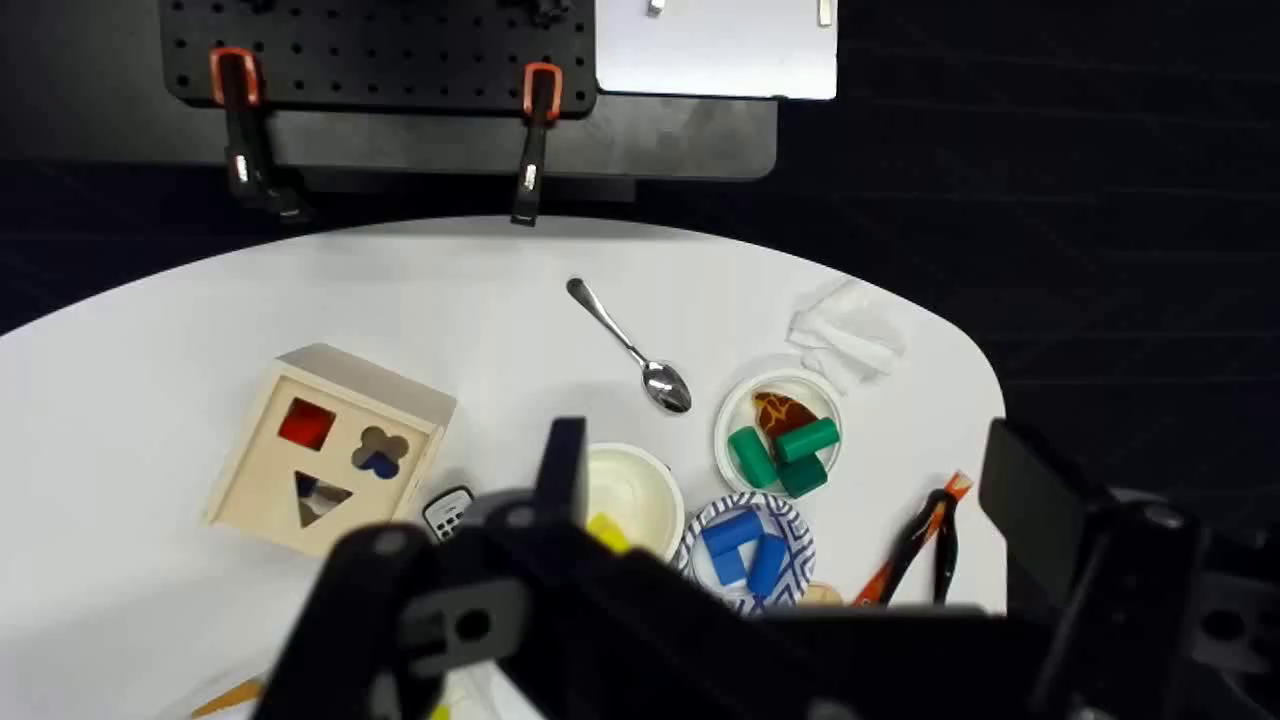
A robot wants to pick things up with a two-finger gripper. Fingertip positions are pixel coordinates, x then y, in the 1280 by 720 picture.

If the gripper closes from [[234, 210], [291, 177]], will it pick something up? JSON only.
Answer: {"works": true}

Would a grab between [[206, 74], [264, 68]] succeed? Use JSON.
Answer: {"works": false, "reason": "slips"}

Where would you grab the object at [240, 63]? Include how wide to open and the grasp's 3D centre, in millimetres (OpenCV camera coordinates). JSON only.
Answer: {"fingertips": [[215, 135], [274, 127]], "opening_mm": 36, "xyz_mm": [-263, -152, 482]}

